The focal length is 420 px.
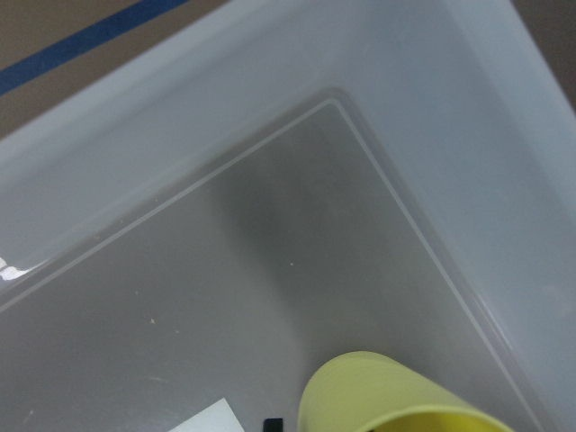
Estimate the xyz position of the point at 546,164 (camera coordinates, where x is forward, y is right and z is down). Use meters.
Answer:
(0.207, 0.128, -0.027)

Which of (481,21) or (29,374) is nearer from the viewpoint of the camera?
(29,374)

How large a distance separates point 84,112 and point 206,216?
71 millimetres

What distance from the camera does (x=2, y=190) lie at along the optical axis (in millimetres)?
183

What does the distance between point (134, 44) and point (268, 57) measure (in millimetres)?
61

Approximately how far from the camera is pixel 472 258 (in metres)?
0.20

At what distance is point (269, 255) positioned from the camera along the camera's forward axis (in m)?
0.19

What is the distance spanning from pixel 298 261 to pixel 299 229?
0.048 ft

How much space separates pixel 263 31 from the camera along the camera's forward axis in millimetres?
195

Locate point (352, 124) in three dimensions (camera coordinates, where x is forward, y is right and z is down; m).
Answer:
(0.198, 0.030, -0.044)

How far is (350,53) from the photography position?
0.651 feet

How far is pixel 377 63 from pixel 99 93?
129 millimetres

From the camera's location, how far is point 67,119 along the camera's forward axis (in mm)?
186

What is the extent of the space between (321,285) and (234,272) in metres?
0.04

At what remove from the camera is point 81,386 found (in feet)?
0.61

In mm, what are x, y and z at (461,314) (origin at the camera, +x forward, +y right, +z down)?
(201, 83, 46)

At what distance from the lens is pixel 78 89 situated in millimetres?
187

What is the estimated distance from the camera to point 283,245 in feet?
0.64

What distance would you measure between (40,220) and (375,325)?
159 mm
